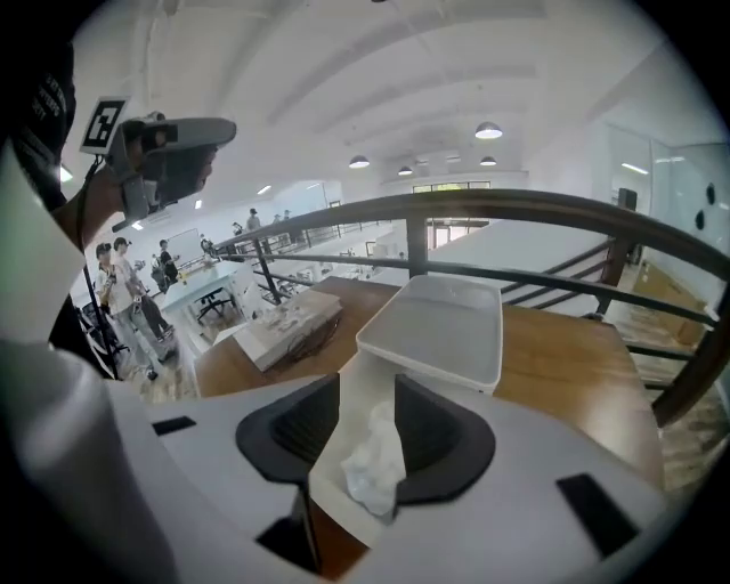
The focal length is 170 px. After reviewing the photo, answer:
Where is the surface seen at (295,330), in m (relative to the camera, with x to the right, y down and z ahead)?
(-0.166, 0.095, 0.387)

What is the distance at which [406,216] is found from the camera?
515 millimetres

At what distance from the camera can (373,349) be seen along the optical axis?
0.242m

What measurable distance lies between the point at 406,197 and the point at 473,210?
20.2cm

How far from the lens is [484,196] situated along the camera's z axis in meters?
0.359

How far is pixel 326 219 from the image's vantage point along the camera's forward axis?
72.0cm

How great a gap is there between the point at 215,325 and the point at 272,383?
2712mm

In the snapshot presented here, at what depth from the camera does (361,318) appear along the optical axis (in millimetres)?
459

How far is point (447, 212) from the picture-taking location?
1.434 feet

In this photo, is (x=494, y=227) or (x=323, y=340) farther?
(x=494, y=227)

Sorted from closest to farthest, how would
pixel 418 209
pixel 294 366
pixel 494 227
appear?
pixel 294 366, pixel 418 209, pixel 494 227

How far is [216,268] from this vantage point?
4.820 ft

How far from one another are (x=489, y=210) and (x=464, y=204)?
68mm

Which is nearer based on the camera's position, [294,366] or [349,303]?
[294,366]

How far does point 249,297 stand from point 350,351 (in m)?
0.774

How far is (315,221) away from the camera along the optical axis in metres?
0.772

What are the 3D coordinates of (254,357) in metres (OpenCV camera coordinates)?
(-0.237, 0.144, 0.317)
